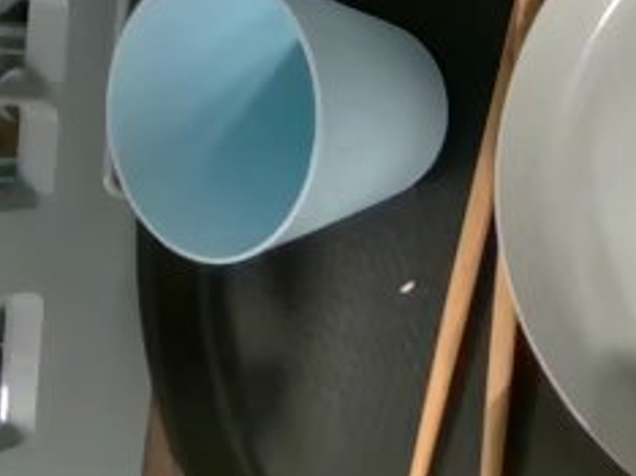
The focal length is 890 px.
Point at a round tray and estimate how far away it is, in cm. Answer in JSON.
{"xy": [292, 335], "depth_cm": 33.1}
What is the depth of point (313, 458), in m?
0.331
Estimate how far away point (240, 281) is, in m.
0.341
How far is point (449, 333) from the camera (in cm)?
28.6
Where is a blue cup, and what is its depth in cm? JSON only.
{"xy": [273, 91], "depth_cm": 27.4}
